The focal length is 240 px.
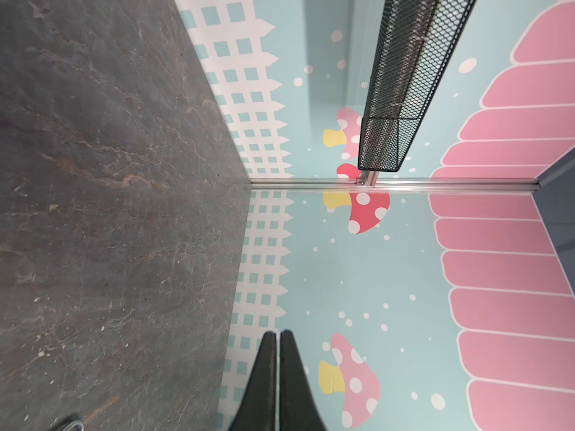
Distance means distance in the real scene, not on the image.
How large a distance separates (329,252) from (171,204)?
0.546 metres

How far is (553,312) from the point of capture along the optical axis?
0.678 metres

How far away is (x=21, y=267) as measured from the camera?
19.4 centimetres

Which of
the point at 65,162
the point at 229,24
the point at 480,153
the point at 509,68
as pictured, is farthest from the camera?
the point at 480,153

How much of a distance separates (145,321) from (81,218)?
0.175 metres

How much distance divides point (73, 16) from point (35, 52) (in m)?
0.061

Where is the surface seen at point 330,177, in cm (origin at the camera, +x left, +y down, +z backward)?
(-15.7, -13.2, -89.3)

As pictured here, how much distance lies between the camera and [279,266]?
81.1 cm

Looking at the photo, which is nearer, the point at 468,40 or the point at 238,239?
the point at 468,40

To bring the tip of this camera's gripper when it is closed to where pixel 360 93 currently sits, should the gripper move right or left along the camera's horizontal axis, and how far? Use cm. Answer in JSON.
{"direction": "right", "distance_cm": 18.1}

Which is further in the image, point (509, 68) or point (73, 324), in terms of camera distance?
point (509, 68)

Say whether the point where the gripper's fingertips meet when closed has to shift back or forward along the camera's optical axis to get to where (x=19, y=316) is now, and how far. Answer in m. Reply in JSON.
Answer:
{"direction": "forward", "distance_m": 0.100}

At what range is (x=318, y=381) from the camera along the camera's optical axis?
0.669 m

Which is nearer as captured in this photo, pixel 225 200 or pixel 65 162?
pixel 65 162

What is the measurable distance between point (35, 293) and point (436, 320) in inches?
32.76

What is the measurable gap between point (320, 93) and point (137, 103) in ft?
1.368

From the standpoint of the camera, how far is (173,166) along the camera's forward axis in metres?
0.402

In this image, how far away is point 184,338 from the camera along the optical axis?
45.8 cm

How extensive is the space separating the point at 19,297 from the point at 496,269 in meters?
0.995

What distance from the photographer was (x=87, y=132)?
0.247 m

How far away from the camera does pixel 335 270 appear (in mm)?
787

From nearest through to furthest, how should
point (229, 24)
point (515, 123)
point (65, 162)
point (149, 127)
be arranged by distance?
point (65, 162) < point (149, 127) < point (229, 24) < point (515, 123)

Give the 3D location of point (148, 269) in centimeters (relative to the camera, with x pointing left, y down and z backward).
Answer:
(20.8, 7.5, -34.9)

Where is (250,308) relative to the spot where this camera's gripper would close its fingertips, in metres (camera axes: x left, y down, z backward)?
(0.113, 0.227, -0.671)

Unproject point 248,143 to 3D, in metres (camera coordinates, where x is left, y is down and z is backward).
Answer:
(0.126, -0.215, -0.758)

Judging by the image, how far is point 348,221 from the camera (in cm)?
85.0

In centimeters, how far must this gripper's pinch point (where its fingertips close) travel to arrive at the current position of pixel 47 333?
25.7
